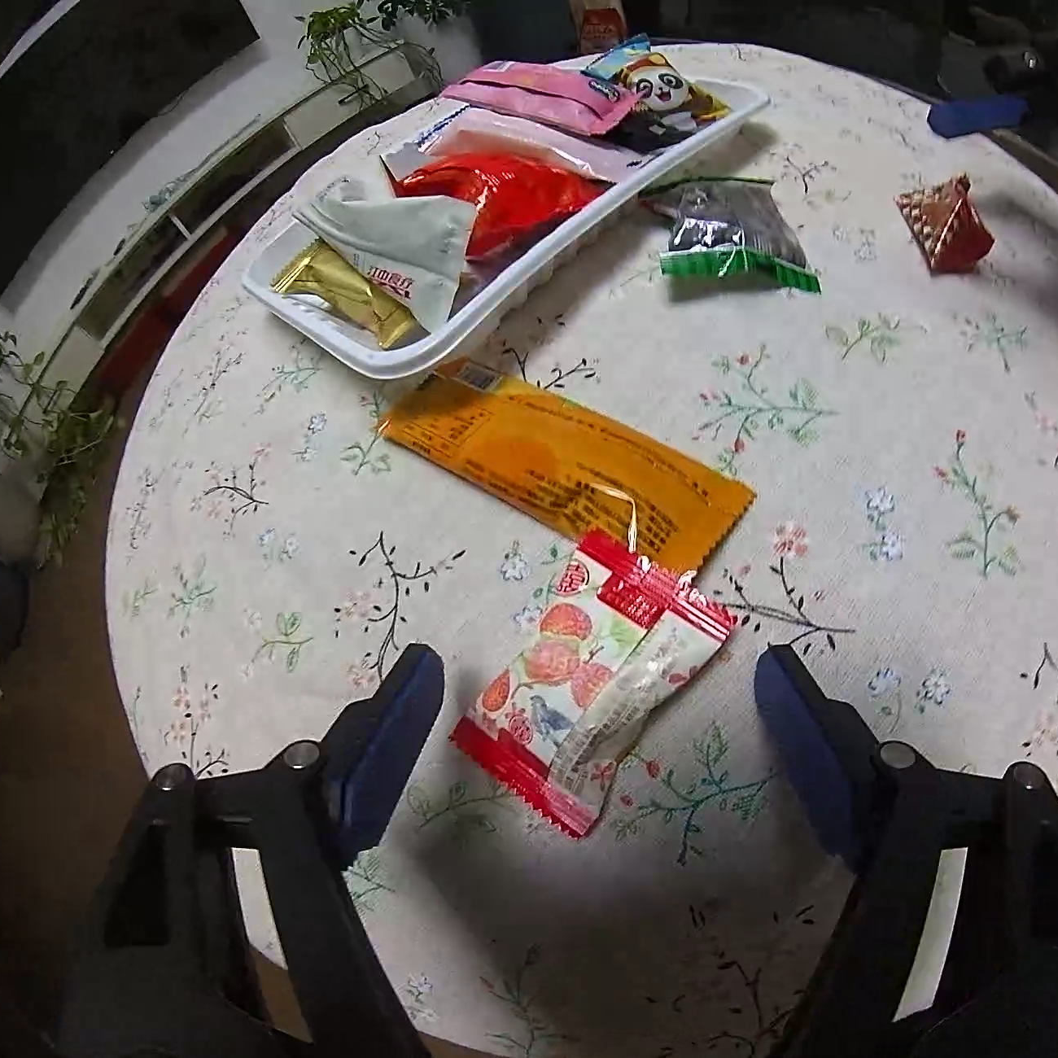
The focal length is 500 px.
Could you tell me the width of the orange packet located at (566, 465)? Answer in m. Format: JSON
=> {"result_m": 0.038}
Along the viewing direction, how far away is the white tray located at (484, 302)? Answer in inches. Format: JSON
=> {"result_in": 5.6}
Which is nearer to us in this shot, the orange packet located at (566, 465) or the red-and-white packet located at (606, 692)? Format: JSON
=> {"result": "red-and-white packet"}
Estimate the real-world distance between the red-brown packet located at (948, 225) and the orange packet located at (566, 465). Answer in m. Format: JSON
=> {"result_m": 0.186}
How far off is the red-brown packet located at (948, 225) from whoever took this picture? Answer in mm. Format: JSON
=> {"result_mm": 141}
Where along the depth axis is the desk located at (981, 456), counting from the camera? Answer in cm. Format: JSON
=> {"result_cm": 12.4}
